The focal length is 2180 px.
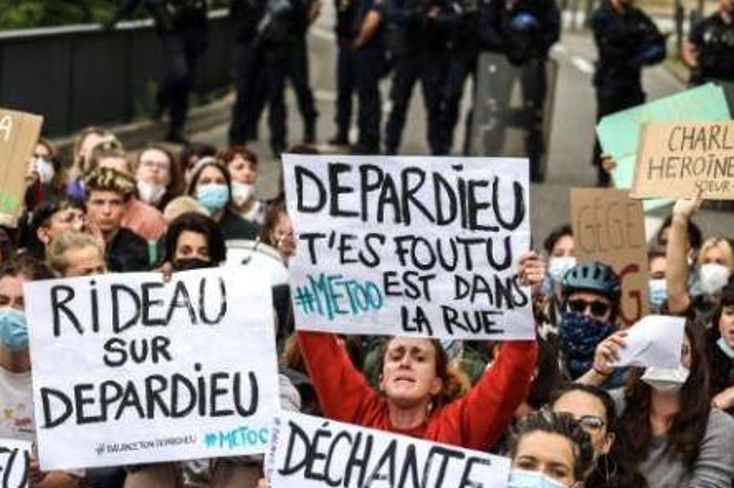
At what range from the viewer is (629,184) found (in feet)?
39.0

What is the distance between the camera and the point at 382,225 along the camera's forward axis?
7740 millimetres

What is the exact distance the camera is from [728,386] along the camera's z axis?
9467 millimetres

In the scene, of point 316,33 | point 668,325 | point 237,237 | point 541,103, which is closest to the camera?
point 668,325

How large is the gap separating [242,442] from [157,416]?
13.1 inches

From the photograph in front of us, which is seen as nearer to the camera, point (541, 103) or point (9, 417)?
point (9, 417)

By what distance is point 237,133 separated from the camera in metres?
20.8

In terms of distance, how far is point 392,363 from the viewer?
767 cm

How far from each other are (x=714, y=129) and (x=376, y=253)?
2949mm

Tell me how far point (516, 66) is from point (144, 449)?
12.1m

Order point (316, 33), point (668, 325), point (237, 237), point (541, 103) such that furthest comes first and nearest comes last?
point (316, 33) → point (541, 103) → point (237, 237) → point (668, 325)

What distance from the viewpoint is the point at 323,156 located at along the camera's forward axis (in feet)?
25.5

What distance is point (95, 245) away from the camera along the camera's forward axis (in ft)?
29.3

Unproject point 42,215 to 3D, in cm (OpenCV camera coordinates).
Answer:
(-161, -14, 1082)

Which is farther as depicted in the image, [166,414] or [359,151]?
[359,151]

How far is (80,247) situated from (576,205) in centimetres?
275

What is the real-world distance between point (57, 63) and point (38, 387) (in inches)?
488

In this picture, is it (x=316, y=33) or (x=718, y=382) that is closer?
(x=718, y=382)

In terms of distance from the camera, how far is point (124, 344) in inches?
321

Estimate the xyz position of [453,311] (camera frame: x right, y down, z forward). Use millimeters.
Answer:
(305, 238, 7672)

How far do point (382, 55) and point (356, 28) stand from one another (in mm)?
407

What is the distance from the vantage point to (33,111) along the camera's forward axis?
19552 millimetres

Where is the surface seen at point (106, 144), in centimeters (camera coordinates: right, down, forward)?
(-153, -58, 1282)
